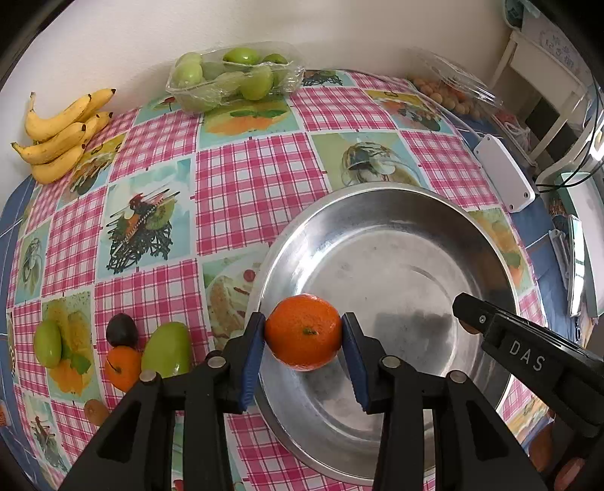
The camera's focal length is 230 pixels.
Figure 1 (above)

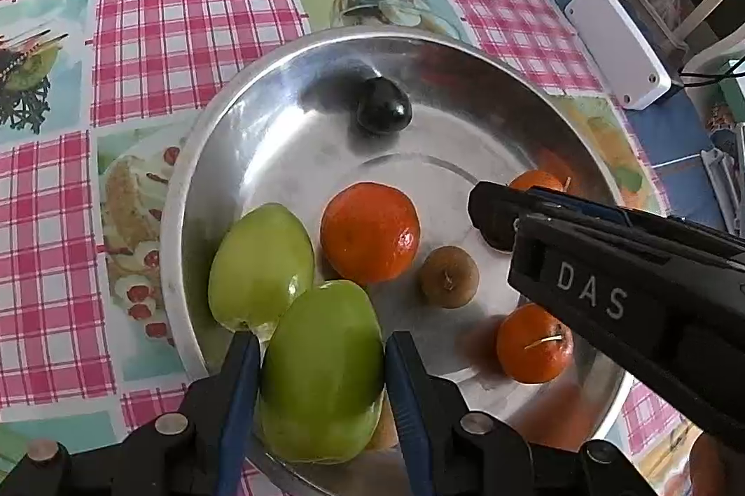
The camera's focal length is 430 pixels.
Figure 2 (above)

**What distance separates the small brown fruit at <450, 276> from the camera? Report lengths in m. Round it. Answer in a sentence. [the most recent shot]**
That's 0.17 m.

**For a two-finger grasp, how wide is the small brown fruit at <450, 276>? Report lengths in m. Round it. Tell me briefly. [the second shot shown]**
Roughly 0.03 m.

